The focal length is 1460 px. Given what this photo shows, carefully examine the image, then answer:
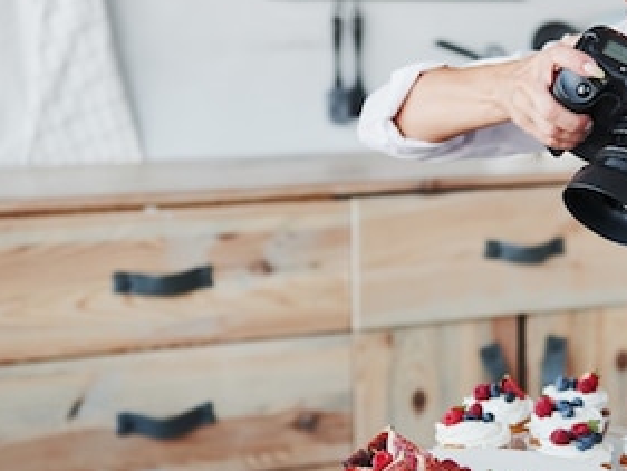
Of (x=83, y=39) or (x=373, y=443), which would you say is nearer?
(x=373, y=443)

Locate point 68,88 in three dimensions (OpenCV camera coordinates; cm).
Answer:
(-50, -30, 301)

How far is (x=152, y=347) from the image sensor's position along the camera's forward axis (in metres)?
2.56

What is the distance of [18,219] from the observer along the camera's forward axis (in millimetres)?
2465

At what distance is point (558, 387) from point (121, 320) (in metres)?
1.08

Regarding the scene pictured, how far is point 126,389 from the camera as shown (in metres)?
2.54

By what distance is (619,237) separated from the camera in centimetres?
130

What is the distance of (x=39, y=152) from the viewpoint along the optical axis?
3003mm

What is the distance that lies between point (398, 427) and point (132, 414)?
1.69 ft

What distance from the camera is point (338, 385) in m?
2.68

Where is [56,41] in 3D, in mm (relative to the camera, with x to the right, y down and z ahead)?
(-515, -392, 2980)

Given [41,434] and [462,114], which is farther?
[41,434]

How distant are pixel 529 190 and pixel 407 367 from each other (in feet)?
1.34

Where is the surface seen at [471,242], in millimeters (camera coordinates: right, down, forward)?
(299, 13, 2747)

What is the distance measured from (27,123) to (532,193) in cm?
102

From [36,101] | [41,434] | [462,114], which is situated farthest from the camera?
[36,101]

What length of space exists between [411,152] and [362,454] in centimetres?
61

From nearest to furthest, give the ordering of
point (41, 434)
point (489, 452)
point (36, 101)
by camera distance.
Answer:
point (489, 452), point (41, 434), point (36, 101)

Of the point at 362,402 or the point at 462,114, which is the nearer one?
the point at 462,114

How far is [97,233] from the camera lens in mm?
2508

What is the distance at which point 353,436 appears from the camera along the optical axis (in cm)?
270

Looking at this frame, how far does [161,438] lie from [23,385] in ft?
0.83

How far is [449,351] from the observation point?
2767mm
